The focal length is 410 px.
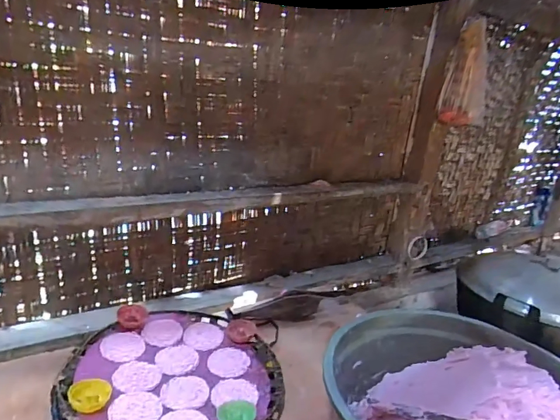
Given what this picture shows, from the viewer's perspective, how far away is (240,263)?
1.16 metres

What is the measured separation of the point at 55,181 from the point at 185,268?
368mm

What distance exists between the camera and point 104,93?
0.92m

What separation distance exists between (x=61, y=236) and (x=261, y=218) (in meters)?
0.50

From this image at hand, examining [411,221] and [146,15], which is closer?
[146,15]

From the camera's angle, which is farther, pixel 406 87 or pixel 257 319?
pixel 406 87

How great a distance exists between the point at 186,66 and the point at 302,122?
354 millimetres

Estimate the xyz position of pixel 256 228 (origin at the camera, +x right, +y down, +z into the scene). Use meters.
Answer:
(-0.068, 0.053, 1.157)

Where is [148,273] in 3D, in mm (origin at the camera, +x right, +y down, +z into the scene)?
(-334, 162, 1038)

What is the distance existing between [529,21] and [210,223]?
3.867 feet

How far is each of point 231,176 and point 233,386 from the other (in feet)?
1.82

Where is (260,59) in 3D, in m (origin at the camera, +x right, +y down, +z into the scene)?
(-0.049, -0.371, 1.041)

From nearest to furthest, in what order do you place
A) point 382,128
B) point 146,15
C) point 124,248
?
point 146,15
point 124,248
point 382,128

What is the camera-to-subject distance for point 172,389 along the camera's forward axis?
69.5cm

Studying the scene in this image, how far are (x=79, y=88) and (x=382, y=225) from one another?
3.298 ft

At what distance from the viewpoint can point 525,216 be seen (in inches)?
71.69

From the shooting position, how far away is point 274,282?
119.9 cm

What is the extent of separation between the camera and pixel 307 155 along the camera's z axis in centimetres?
122.3

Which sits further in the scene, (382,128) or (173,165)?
(382,128)

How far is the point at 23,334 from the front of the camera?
2.858 ft

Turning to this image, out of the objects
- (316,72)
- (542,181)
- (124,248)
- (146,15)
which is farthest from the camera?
(542,181)

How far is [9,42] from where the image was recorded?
0.81 meters

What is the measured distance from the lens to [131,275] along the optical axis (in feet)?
3.36
